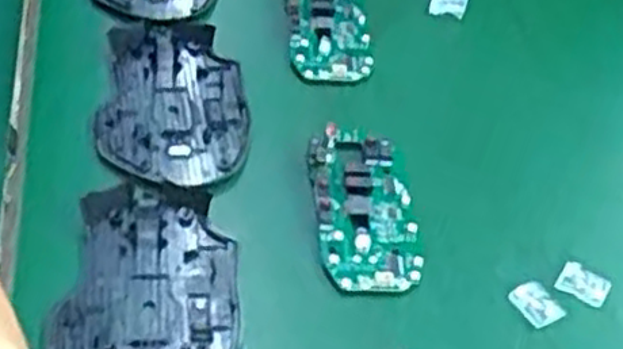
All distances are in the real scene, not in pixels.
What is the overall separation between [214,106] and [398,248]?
0.12 meters

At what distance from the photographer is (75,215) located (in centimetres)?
39.5

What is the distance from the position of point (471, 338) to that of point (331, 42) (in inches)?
7.18

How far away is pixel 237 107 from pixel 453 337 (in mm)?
157

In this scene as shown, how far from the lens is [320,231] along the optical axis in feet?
1.36

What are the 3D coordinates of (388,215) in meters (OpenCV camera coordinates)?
(0.034, 0.019, 0.424)

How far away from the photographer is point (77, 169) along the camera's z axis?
1.371 ft

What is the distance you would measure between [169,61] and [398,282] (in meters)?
0.17

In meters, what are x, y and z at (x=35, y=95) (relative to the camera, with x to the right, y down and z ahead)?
(-0.135, -0.039, 0.450)

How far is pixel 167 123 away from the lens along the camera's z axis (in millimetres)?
449

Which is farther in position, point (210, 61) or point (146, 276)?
point (210, 61)

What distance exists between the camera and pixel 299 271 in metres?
0.40

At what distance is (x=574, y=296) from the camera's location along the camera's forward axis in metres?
0.41

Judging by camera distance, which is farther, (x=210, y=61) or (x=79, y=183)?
(x=210, y=61)

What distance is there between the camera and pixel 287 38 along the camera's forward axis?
494 millimetres

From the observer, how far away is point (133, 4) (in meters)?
0.50

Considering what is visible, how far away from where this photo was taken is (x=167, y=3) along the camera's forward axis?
501mm

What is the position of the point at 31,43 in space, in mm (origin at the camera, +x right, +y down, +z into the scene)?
(-145, -68, 474)

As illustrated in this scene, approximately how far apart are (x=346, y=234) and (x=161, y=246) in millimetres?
81

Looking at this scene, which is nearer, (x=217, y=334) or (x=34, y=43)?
(x=217, y=334)

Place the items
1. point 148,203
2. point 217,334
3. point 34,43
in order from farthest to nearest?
1. point 34,43
2. point 148,203
3. point 217,334

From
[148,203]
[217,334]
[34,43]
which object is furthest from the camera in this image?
[34,43]
